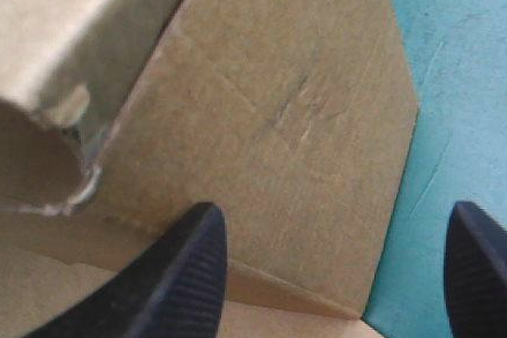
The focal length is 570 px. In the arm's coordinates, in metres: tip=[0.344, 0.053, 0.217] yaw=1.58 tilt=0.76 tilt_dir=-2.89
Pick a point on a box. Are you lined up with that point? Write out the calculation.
Box: pixel (270, 107)
Going straight down, the gripper lands at: (395, 280)
Offset right in the picture ≈ -0.016 m
Offset up in the picture ≈ 0.032 m
Picture right, in the arm's axes = (cos(yaw), sin(yaw)) = (cos(1.58), sin(1.58)) = (-0.009, 1.000)
Picture up, in the arm's axes = (-sin(yaw), cos(yaw)) = (-1.000, -0.009)
Move = offset right · picture right + offset up · picture up = -0.016 · (-0.009, 1.000) + 0.032 · (-1.000, -0.009) = (-0.032, -0.016) m
New position = tip + move = (0.344, 0.053) + (-0.032, -0.016) = (0.312, 0.037) m
Length of the move = √((-0.032)² + (-0.016)²) = 0.036 m
Lined up (within 0.02 m)? 0.036 ≥ 0.02, so no
